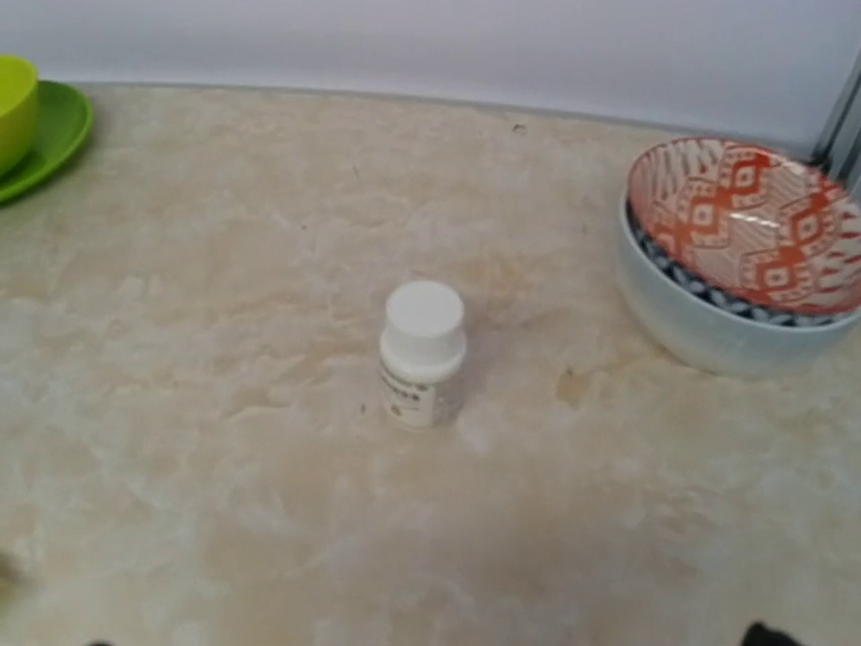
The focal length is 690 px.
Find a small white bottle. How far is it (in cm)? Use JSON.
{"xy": [423, 342], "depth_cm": 24.4}
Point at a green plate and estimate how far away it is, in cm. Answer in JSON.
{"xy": [63, 127], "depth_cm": 40.8}
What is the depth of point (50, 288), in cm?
32.5
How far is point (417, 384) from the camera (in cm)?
25.6
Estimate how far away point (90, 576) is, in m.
0.229
